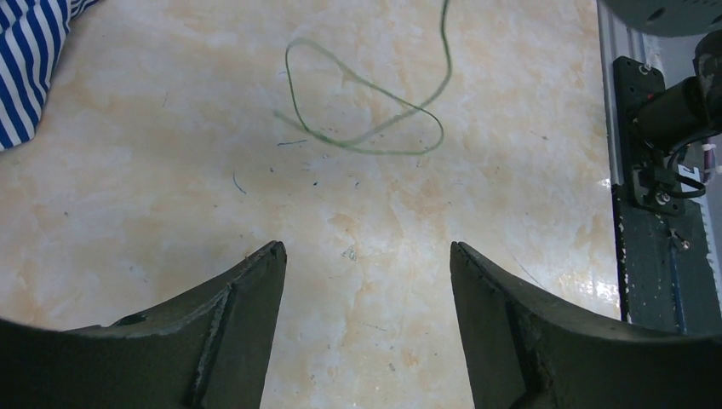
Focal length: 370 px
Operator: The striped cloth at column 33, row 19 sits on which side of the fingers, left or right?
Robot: Left.
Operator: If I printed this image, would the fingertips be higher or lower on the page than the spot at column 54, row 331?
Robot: Higher.
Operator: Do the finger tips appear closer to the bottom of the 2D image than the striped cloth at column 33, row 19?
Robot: Yes.
